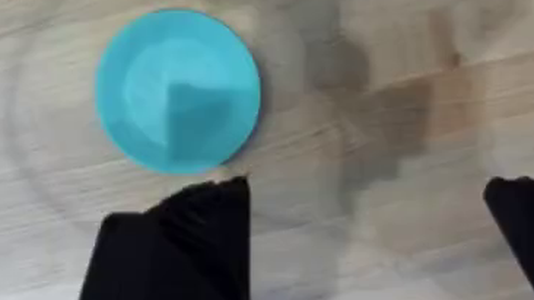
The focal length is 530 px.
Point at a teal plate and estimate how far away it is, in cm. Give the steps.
Location: (180, 86)
Opposite edges: (120, 33), (236, 149)
Span in the image = √((236 - 120)² + (149 - 33)²) = 164 px
Real span ≈ 11.3 cm
Distance from the camera = focal length · real span / span in the image = 530 · 11.3 / 164 = 36.5 cm
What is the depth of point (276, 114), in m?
0.388
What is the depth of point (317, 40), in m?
0.379
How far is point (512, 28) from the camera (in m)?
0.388
